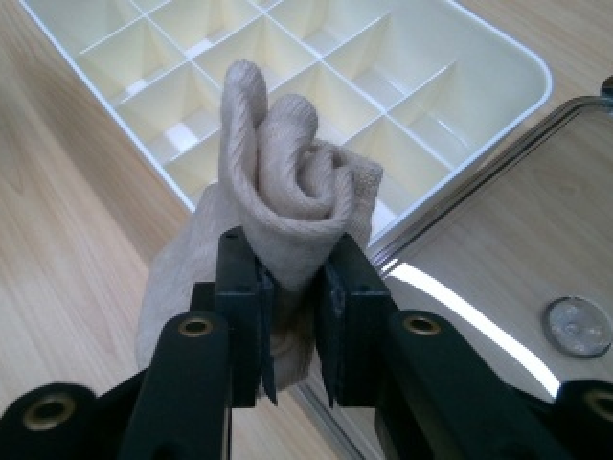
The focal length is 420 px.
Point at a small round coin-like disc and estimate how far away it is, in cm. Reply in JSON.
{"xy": [579, 326], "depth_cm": 24.0}
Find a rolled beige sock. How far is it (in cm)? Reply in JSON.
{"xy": [292, 192], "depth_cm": 7.8}
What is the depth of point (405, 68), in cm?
29.9
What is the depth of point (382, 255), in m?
0.27
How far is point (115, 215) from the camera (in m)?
0.29
